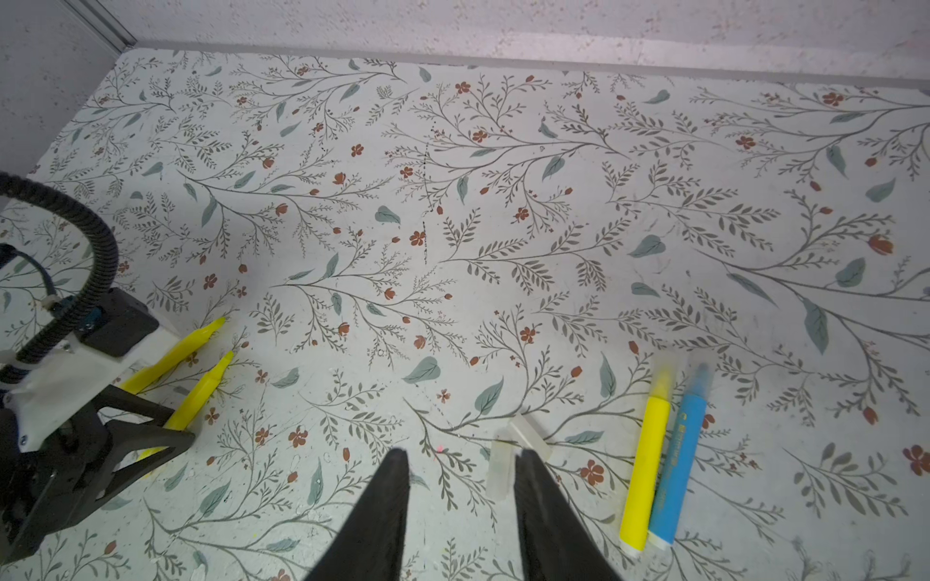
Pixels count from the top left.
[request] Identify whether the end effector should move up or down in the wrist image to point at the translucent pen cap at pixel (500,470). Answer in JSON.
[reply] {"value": "down"}
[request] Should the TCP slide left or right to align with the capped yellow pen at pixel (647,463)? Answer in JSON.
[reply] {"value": "right"}
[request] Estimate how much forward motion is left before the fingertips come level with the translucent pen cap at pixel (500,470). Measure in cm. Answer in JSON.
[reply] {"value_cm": 10.1}
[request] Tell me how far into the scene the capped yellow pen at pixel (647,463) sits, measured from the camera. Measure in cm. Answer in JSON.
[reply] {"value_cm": 23.1}
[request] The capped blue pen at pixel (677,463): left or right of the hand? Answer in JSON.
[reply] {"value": "right"}
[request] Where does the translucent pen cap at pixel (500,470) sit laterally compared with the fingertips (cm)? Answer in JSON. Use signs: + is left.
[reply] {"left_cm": -2.9}
